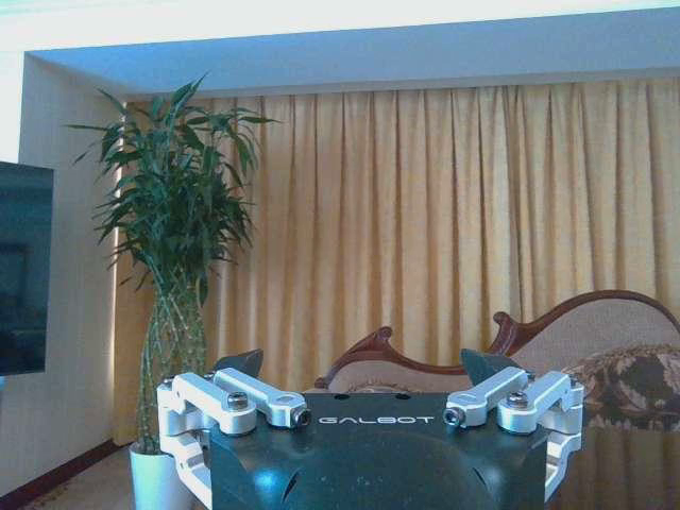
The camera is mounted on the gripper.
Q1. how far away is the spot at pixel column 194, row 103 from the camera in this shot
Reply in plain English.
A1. Its depth is about 8.9 ft.

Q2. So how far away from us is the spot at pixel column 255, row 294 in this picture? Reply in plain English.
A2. 8.8 ft.

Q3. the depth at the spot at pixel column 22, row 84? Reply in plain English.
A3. About 6.9 ft.

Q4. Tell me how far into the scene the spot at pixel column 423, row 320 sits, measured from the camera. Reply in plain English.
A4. About 8.3 ft.

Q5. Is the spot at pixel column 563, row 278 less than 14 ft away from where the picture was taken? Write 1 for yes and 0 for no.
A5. 1

